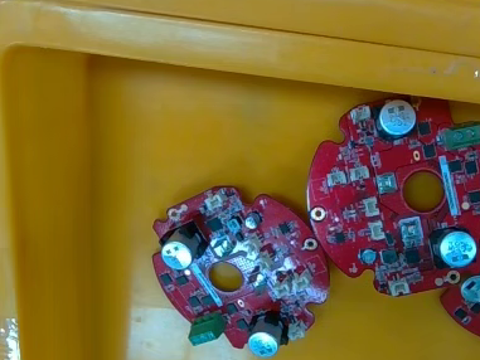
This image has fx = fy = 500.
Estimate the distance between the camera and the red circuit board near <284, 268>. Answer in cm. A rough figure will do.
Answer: 25 cm
